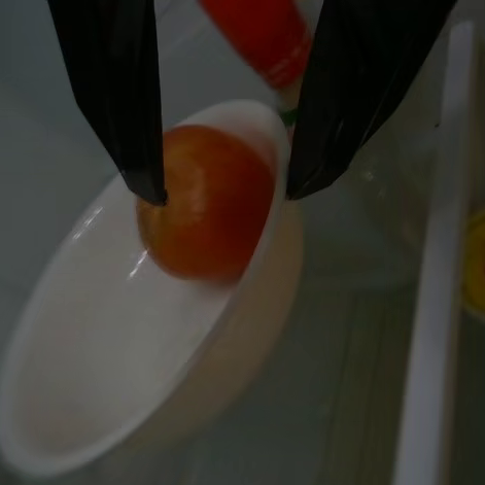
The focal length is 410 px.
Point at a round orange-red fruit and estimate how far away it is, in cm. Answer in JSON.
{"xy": [202, 201], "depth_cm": 13.0}
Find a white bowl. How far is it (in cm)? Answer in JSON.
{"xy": [135, 340], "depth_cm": 20.1}
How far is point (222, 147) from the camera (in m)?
0.135
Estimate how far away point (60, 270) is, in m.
0.234
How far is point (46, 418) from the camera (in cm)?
16.9
